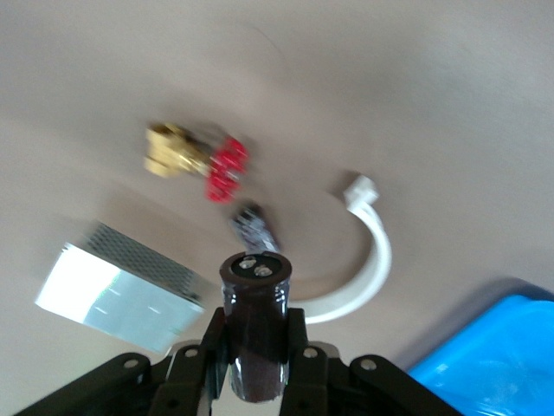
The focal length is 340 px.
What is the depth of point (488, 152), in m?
0.281
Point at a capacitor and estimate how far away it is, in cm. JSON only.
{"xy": [254, 326], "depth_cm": 13.1}
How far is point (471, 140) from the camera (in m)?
0.274
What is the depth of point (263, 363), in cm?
13.7
